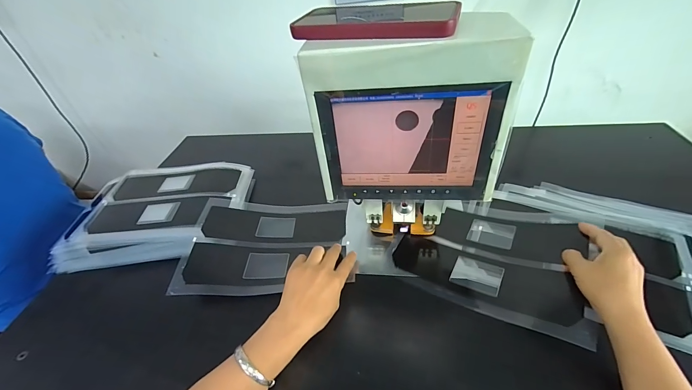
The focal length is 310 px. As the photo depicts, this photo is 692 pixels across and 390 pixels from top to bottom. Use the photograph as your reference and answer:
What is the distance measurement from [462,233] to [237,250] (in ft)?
1.30

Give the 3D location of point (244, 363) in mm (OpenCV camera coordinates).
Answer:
(-119, 197, 360)

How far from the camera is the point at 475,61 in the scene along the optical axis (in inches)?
11.15

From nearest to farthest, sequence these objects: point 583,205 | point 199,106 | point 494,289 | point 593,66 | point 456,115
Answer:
point 456,115 < point 494,289 < point 583,205 < point 593,66 < point 199,106

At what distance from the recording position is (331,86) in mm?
321

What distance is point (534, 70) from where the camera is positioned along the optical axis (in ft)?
3.25

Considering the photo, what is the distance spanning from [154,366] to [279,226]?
0.29 m

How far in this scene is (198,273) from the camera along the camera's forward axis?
0.50 metres

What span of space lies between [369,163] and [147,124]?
4.969 feet

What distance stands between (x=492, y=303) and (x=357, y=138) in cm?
30.2

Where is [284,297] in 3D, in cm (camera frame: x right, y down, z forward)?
(-8.3, 13.8, 41.3)

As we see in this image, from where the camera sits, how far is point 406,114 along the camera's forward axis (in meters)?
0.34

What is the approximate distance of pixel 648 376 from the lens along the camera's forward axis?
0.30 m

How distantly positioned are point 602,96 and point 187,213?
4.425ft

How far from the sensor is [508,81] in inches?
11.51

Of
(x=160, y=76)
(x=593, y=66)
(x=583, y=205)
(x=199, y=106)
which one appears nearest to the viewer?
(x=583, y=205)

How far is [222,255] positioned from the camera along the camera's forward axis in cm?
53.2

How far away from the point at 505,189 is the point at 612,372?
0.34 metres

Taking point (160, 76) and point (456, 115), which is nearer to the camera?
point (456, 115)

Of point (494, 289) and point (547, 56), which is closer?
point (494, 289)

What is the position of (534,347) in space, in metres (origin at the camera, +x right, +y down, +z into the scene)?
(0.232, 0.187, 0.377)

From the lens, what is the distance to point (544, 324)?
1.284ft

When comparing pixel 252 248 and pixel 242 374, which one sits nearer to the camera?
pixel 242 374
